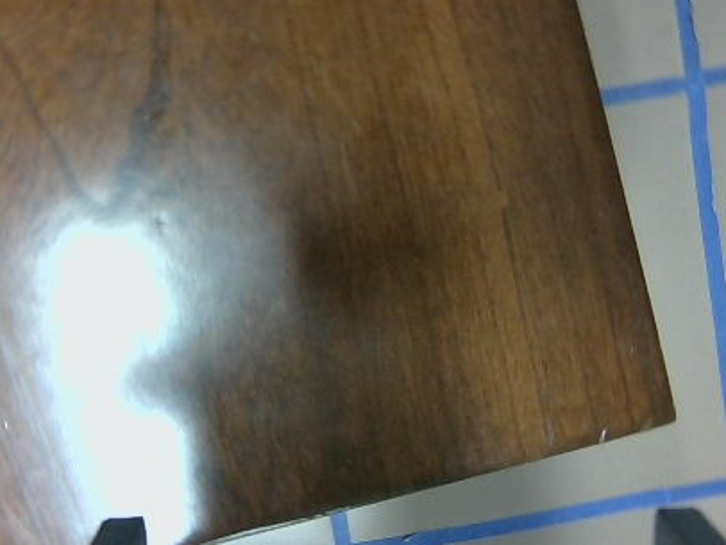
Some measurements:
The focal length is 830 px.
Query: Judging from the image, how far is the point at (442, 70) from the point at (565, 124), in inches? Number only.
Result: 1.7
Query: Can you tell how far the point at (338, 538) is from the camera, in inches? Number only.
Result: 19.8
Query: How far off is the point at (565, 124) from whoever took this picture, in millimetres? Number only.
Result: 269
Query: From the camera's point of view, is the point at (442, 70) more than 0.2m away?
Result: Yes
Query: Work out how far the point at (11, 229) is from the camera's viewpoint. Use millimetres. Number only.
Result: 263
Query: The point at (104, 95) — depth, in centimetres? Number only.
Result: 25.9
